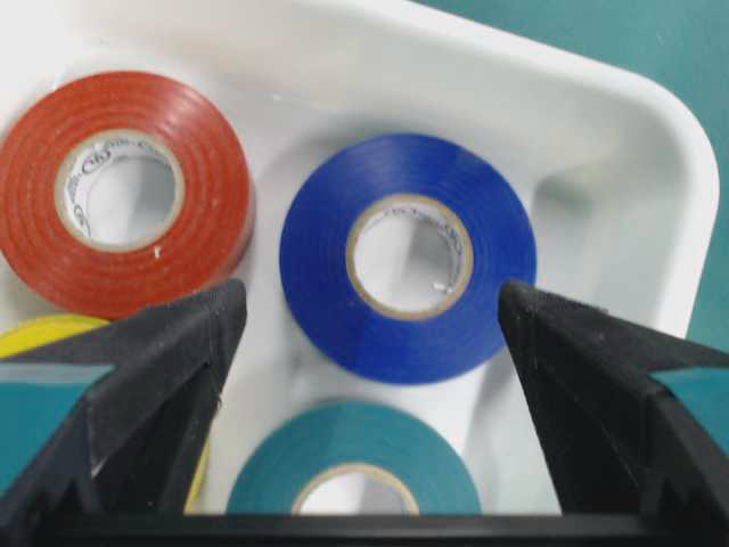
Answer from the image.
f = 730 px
farther of the surface at (707, 256) and the red-orange roll located at (206, 218): The surface at (707, 256)
camera depth of the blue roll located at (313, 268): 210 mm
the surface at (183, 525)/the surface at (271, 21) farther from lens: The surface at (271, 21)
